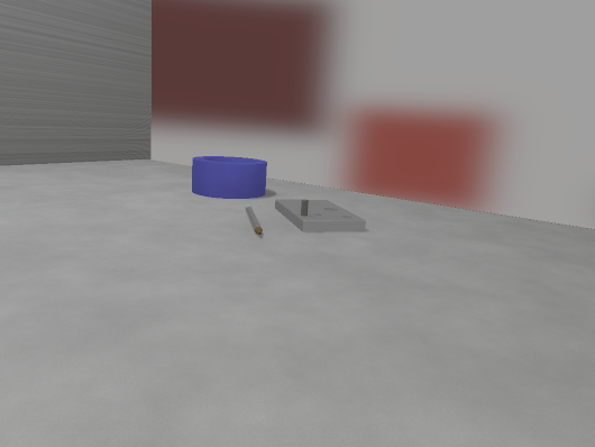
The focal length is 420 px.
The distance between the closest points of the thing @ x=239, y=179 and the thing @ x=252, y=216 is 7.5 centimetres.
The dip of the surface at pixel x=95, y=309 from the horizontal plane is 0 deg.
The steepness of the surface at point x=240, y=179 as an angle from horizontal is 90 deg.
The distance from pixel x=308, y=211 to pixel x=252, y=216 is 6.7 centimetres.
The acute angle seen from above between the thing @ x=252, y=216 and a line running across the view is 78 deg.
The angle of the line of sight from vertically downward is 76 deg.
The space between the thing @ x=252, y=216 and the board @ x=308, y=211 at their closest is 3.4 centimetres.
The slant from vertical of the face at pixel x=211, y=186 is 0 deg.
